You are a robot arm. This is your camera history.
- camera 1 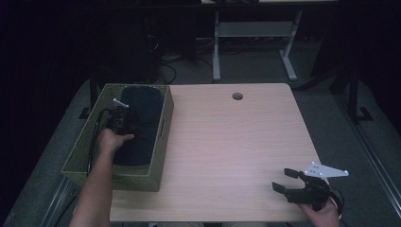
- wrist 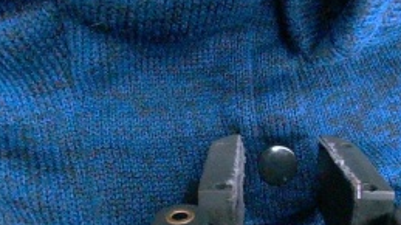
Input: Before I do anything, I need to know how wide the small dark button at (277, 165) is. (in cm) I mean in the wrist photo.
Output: ~1.2cm
